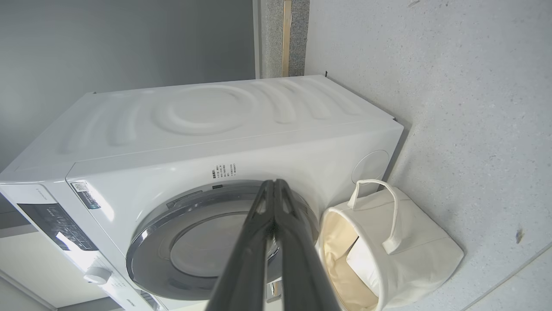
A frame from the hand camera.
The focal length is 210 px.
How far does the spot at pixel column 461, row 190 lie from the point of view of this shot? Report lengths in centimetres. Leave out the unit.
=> 44.7
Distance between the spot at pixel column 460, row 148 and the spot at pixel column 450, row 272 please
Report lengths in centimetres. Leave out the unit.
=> 27.2
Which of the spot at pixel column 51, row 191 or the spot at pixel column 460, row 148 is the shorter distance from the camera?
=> spot at pixel column 51, row 191
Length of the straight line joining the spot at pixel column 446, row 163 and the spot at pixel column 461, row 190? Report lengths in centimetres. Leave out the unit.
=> 6.8
